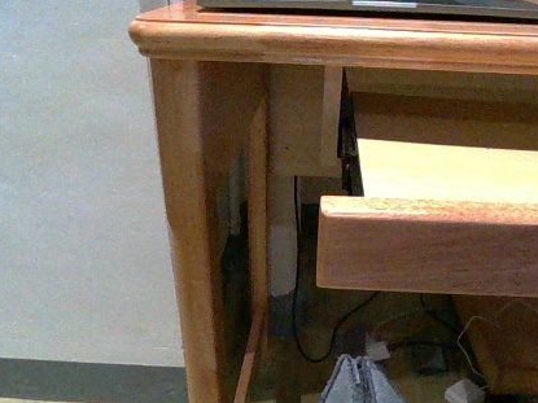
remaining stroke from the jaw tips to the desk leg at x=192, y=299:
350mm.
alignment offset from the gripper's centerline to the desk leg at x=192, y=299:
121mm to the left, 215mm down.
